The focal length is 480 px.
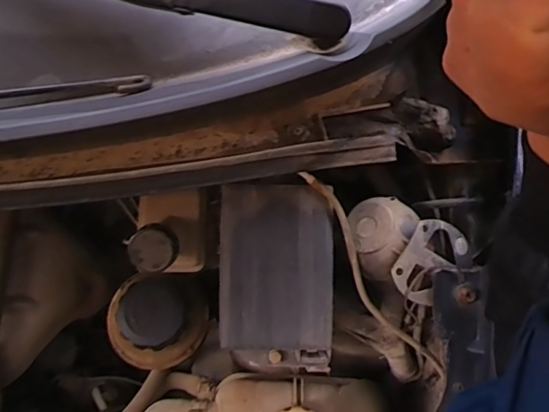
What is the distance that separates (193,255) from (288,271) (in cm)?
10.5

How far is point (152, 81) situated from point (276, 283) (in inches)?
7.46

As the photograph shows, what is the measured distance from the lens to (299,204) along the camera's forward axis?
404mm

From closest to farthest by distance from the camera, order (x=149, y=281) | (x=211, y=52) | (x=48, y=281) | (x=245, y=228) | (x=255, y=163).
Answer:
(x=255, y=163) → (x=211, y=52) → (x=245, y=228) → (x=149, y=281) → (x=48, y=281)

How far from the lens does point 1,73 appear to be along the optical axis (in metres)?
0.340

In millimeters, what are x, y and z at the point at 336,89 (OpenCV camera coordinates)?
(48, -91, 372)

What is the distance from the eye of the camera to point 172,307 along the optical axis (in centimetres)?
44.7

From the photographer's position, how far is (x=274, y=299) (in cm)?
40.2

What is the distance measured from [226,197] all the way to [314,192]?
75 mm

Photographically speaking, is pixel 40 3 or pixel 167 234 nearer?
pixel 40 3

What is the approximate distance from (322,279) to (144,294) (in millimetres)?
166

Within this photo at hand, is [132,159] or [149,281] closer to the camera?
[132,159]

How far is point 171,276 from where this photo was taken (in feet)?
1.475

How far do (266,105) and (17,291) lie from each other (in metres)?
0.380

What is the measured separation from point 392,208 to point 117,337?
0.280 metres

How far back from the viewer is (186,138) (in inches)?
13.82

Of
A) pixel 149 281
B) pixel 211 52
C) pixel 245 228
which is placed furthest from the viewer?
pixel 149 281

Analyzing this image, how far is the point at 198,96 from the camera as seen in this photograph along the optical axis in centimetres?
31.5

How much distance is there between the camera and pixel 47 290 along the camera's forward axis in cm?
66.6

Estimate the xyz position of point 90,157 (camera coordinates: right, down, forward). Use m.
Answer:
(-0.129, -0.034, 0.336)

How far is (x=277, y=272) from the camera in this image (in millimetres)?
405

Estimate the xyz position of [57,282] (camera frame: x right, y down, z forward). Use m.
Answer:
(-0.322, 0.113, 0.710)

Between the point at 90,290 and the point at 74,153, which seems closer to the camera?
the point at 74,153
